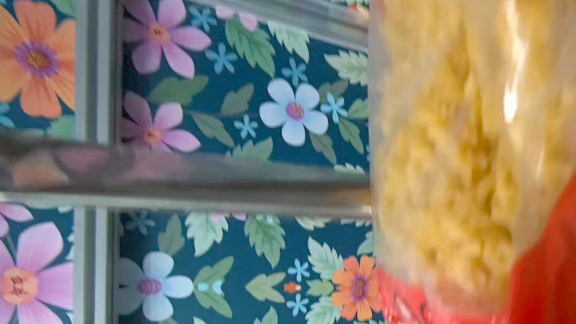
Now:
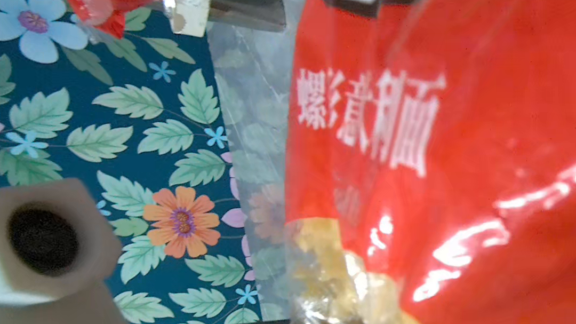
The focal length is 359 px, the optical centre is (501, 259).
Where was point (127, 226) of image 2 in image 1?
[319, 287]
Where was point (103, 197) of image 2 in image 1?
[309, 260]
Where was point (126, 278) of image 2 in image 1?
out of view
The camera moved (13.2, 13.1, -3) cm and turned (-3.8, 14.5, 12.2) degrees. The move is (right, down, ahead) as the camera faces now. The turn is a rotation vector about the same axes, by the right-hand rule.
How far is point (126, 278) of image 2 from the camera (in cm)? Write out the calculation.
Match in image 1: out of view, so can't triangulate
Depth by eye ≈ 53.0 cm
